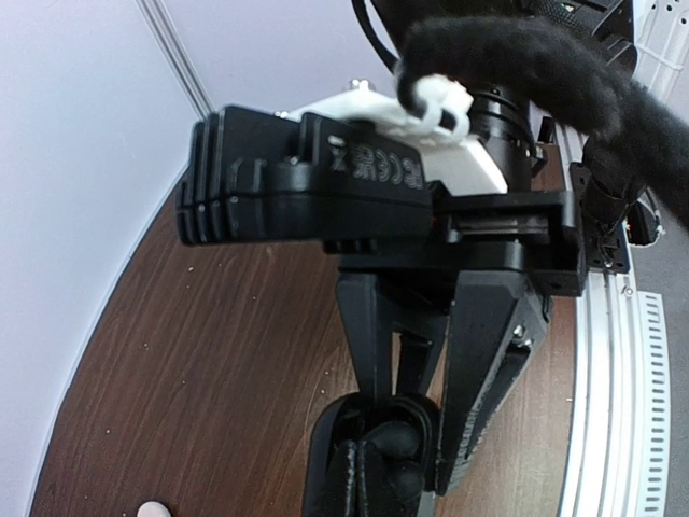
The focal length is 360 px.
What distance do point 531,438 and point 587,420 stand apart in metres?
0.067

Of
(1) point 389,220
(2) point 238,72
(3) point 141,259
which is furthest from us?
(2) point 238,72

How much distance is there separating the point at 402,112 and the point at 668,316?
0.476 metres

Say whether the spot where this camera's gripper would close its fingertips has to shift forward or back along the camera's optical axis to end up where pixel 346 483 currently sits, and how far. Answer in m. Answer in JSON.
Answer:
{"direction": "back", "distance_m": 0.022}

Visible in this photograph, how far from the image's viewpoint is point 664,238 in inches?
15.25

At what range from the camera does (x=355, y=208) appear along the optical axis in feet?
0.204

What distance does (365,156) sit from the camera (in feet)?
0.210

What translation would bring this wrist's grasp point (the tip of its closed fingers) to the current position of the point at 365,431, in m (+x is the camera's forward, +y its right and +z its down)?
(0.015, 0.003, -0.001)

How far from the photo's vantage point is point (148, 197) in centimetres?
62.8

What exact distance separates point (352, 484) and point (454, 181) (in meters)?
0.089

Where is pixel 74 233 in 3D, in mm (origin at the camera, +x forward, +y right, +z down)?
(482, -468, -61)

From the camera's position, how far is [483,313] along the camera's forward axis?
10.1 centimetres

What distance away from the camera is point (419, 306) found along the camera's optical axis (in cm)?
14.4

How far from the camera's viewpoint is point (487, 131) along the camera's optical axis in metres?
0.128

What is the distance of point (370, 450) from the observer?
0.084 metres

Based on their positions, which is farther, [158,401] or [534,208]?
[158,401]

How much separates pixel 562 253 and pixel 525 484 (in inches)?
12.01

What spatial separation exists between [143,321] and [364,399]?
497 millimetres

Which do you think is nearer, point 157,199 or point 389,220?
point 389,220

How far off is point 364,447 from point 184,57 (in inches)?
31.49

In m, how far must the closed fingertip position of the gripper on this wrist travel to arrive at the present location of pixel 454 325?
0.048

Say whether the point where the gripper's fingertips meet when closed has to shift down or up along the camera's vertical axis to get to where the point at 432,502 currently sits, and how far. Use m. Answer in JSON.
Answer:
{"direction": "down", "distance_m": 0.031}

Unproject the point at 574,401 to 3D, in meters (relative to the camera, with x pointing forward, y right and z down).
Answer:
(0.322, 0.236, 0.141)

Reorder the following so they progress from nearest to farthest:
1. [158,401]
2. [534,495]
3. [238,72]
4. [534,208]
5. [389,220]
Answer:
[389,220] → [534,208] → [534,495] → [158,401] → [238,72]

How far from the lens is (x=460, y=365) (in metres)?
0.104

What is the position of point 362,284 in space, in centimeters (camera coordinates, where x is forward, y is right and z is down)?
(12.6, 0.3, 0.5)

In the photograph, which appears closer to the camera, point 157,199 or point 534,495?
point 534,495
